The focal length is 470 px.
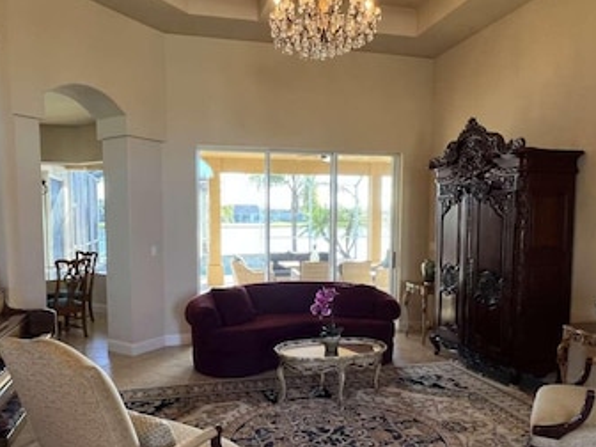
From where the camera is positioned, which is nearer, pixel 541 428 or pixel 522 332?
pixel 541 428

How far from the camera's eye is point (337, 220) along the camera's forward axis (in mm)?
6503

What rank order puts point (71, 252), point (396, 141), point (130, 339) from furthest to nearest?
point (71, 252) → point (396, 141) → point (130, 339)

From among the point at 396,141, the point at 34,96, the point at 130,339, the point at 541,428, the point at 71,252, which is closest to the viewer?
the point at 541,428

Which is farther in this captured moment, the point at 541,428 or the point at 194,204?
the point at 194,204

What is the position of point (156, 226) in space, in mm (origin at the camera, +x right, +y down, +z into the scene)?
(-1666, 46, 5435)

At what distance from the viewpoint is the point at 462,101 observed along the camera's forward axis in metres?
6.08

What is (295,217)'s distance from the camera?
6363 millimetres

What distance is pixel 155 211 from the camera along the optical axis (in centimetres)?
541

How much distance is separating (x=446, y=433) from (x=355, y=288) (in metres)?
2.20

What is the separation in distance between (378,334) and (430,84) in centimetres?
367

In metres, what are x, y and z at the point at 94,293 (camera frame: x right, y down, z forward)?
(-3.56, 1.24, 7.96)

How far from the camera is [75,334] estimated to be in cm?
611

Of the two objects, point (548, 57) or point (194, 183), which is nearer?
point (548, 57)

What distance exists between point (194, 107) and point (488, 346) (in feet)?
13.6

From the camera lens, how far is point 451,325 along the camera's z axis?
5.02 m

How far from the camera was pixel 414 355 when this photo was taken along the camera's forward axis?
5379 millimetres

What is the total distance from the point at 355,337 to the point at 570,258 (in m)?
2.07

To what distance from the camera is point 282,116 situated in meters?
6.08

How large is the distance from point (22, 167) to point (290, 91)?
11.0ft

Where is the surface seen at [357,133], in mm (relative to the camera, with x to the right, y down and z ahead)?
(765, -1168, 6417)

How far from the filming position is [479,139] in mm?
4570

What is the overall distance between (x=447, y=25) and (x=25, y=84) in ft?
14.7
